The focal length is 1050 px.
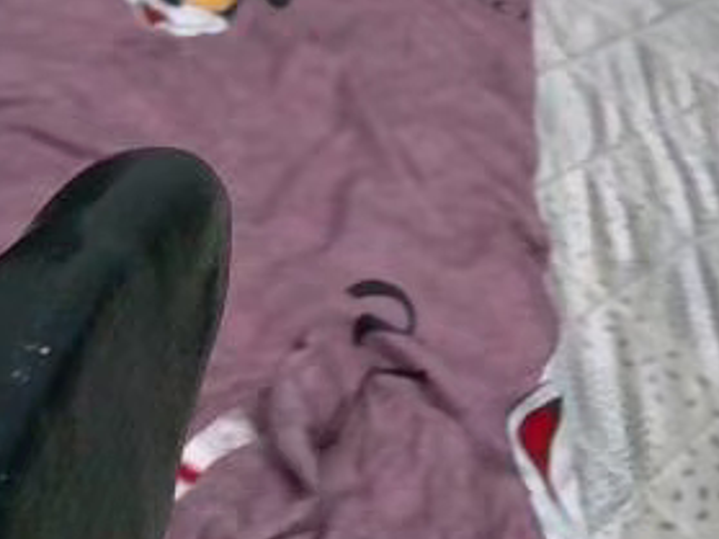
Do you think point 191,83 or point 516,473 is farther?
point 191,83

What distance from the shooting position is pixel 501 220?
24.10 inches

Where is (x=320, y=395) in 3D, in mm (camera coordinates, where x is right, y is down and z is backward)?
(-15, 52, -450)

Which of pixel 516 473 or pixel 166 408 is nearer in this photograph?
pixel 166 408

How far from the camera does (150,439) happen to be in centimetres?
8.8

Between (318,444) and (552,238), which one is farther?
(552,238)

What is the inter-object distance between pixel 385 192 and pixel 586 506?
0.691 ft

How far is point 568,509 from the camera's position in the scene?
50.9 centimetres

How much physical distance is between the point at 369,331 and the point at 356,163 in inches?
5.50

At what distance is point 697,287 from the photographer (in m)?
0.64

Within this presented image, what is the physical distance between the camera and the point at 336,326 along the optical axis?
53.9 cm

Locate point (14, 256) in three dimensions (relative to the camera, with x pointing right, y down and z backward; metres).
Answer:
(-0.025, -0.001, -0.080)

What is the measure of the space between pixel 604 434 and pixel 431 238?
5.59 inches

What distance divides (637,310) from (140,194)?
56.4cm

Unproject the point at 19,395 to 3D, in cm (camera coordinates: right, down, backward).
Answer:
(-2.0, 0.7, -6.6)

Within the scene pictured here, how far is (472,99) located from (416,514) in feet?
1.13

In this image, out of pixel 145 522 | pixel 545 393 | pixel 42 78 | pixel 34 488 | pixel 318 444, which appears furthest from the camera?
pixel 42 78

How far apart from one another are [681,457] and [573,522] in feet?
0.28

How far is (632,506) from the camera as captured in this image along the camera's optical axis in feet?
1.73

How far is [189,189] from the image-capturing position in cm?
9.7

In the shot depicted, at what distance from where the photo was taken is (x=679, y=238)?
67.5cm

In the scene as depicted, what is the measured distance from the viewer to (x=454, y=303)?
0.55 metres

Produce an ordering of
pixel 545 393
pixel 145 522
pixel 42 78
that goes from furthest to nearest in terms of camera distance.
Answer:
pixel 42 78, pixel 545 393, pixel 145 522
